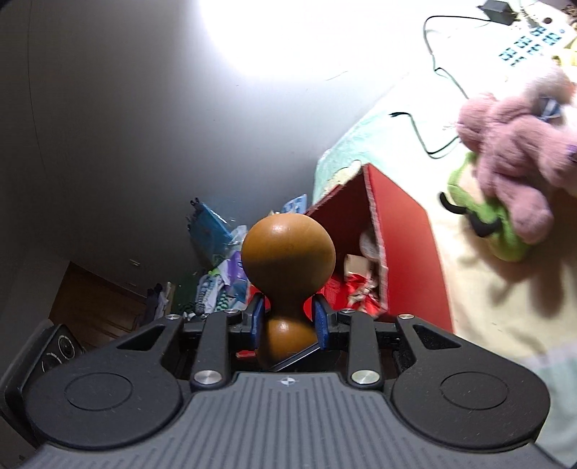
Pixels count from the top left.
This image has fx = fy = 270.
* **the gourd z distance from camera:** 13.0 cm.
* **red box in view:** 1.
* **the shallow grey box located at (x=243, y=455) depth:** Not in the image.
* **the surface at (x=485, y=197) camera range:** 20.8 cm.
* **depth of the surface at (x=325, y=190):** 66.9 cm.
